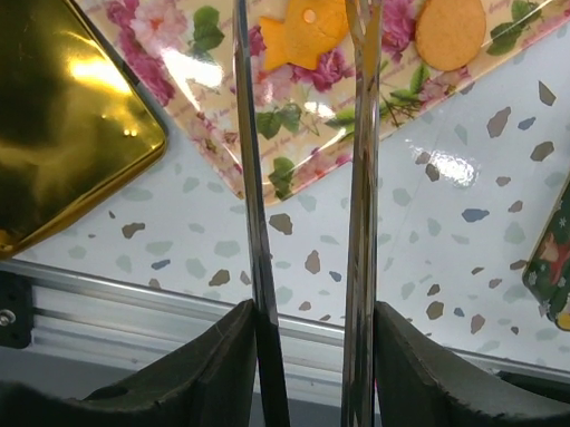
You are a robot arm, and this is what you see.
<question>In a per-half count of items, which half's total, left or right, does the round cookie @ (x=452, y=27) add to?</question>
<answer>right</answer>
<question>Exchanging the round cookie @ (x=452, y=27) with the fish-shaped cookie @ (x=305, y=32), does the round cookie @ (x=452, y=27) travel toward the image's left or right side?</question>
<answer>left</answer>
